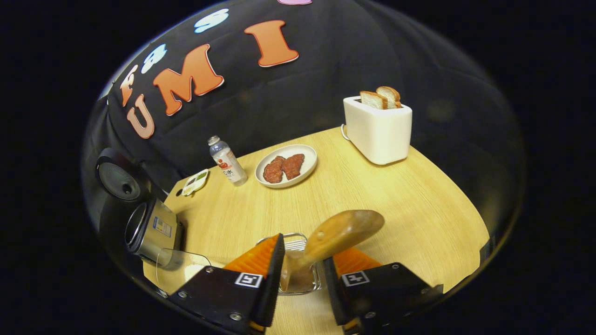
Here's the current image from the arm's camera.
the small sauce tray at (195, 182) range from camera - 576 millimetres
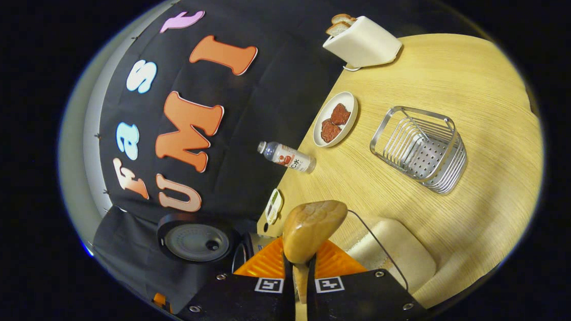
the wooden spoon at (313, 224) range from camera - 82 millimetres
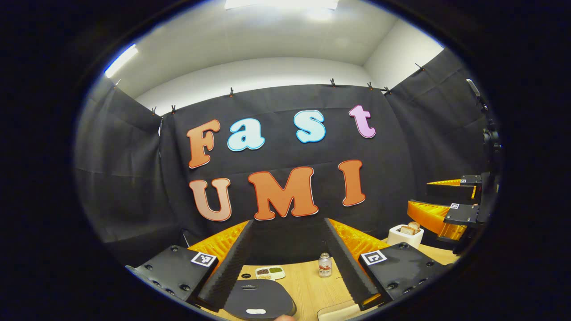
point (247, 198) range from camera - 788 millimetres
